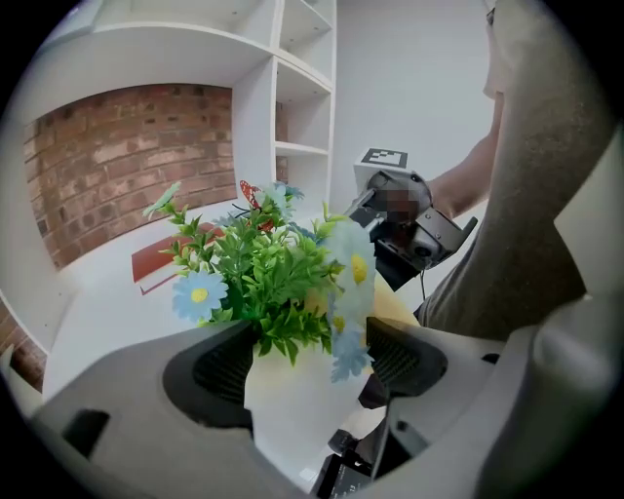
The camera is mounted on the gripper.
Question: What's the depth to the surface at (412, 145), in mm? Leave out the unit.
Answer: 541

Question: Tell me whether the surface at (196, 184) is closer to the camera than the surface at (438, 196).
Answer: no

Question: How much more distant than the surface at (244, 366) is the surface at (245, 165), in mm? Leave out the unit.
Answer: 357

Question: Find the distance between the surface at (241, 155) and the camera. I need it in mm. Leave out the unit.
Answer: 416

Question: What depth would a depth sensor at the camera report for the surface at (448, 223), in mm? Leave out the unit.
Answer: 112

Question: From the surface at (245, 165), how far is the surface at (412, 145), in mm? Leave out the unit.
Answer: 748

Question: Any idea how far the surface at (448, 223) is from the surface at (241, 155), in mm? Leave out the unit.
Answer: 558

